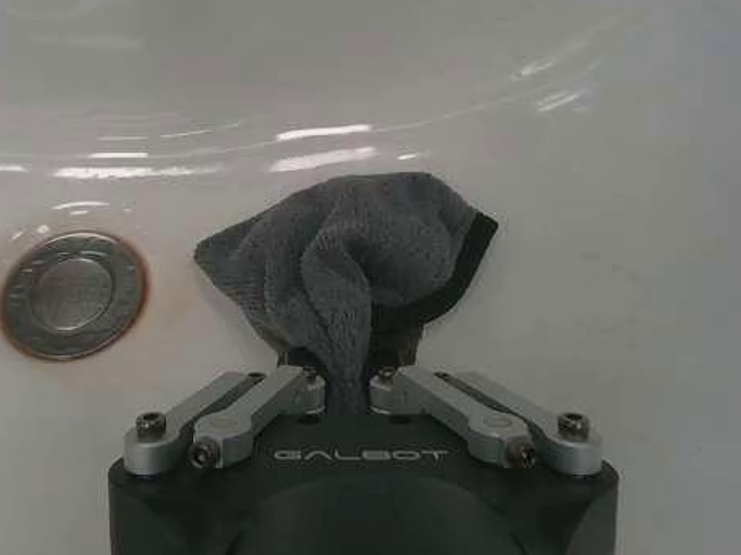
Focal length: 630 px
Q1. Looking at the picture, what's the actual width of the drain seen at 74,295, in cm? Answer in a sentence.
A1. Side to side, the width of the drain seen at 74,295 is about 6.0 cm.

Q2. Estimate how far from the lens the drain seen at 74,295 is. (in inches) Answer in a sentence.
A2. The z-distance from the camera to the drain seen at 74,295 is 10.4 in.

